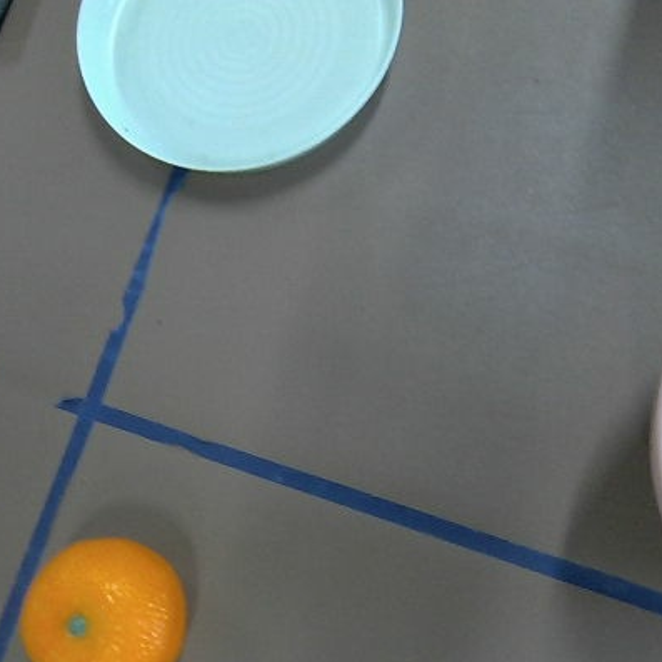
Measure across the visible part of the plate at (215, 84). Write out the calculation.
Physical size ≈ 16.6 cm
Edges: (85, 84), (379, 84)
Size in pixels = 379 - 85 = 294 px
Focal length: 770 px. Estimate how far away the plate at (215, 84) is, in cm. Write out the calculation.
Depth = focal length * physical size / size in pixels = 770 * 16.6 / 294 = 43.5 cm
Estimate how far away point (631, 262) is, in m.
0.386
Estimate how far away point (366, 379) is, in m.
0.397
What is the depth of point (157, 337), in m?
0.419
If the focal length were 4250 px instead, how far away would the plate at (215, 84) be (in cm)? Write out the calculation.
Depth = focal length * physical size / size in pixels = 4250 * 16.6 / 294 = 240.0 cm
